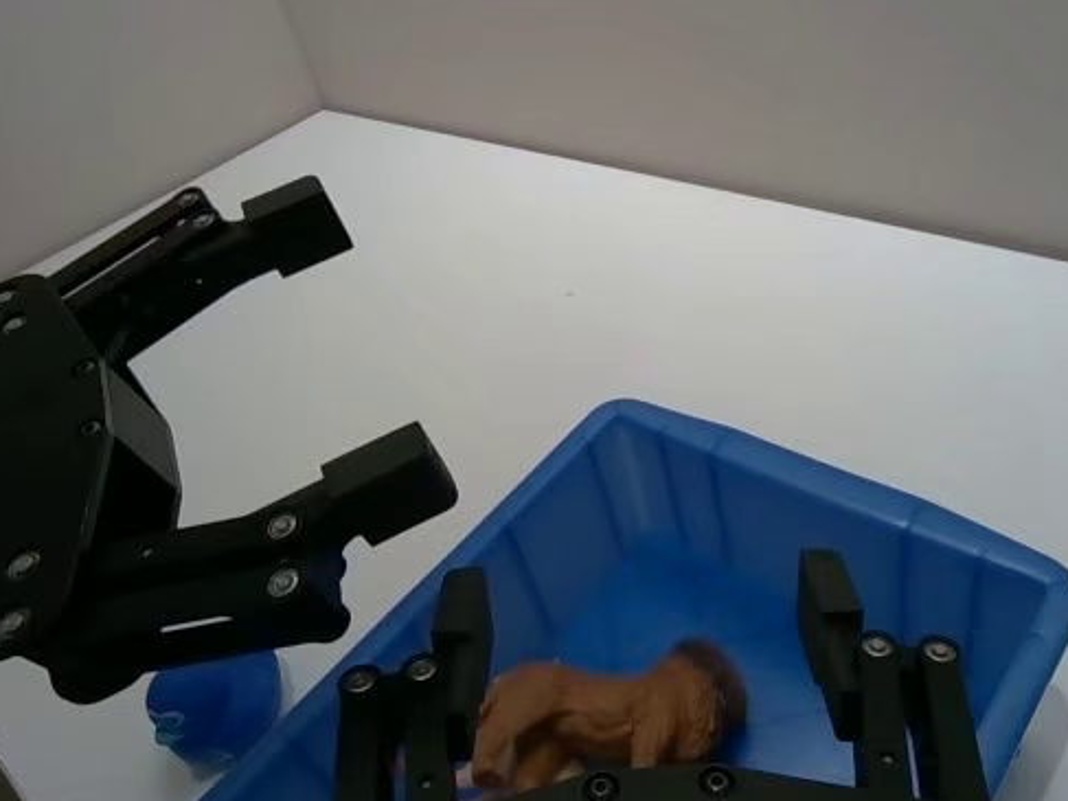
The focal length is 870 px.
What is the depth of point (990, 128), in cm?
45.4
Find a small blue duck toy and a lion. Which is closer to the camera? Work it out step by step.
Small blue duck toy: at (218, 703), depth ≈ 31.6 cm
Lion: at (612, 707), depth ≈ 27.1 cm
Comparison: 27.1 < 31.6
Closer: lion
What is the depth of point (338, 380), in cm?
50.5
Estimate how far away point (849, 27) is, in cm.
46.9
